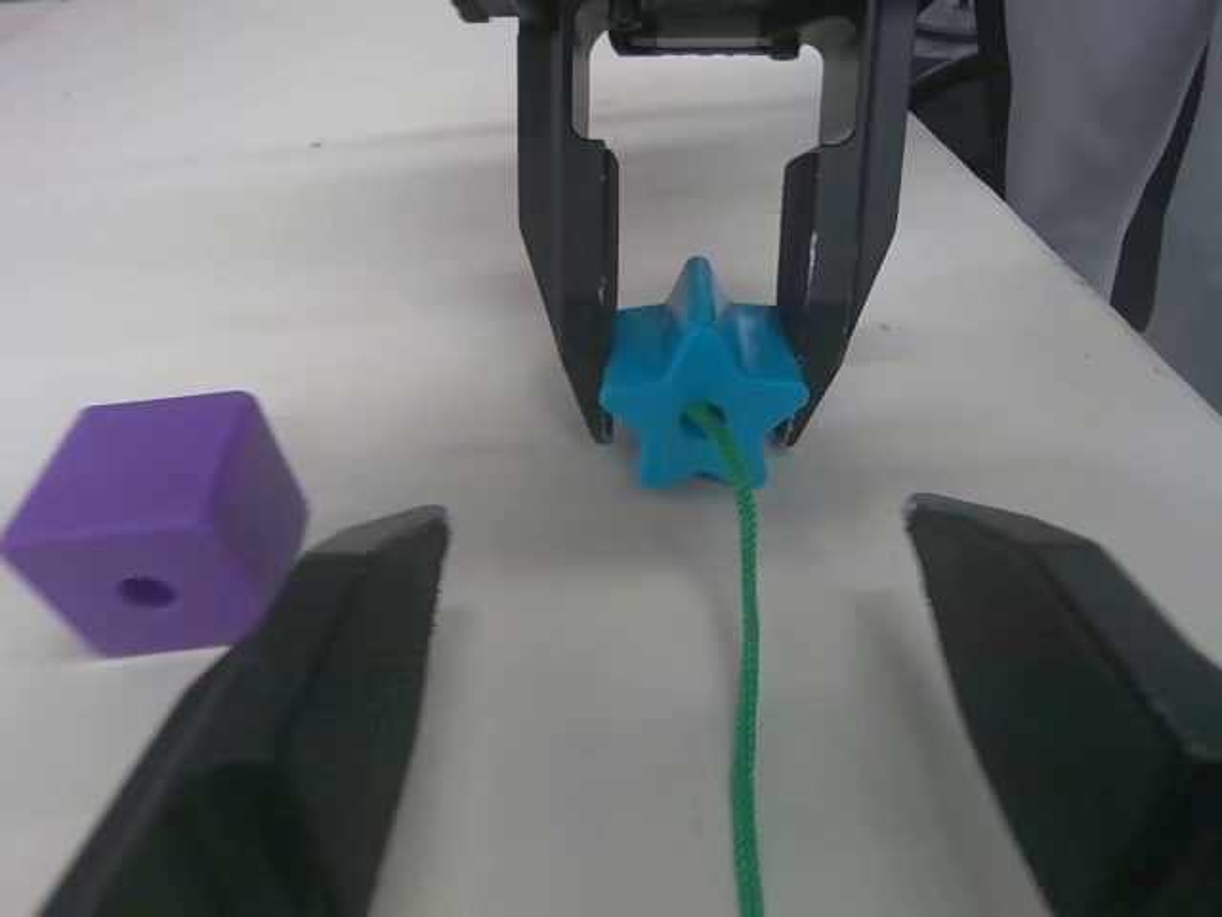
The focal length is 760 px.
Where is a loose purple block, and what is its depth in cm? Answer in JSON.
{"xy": [153, 522], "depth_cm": 10.0}
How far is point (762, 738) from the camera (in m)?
0.103
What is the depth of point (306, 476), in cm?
14.5
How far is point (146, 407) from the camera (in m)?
0.117
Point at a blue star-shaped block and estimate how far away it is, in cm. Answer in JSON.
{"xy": [695, 390], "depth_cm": 12.1}
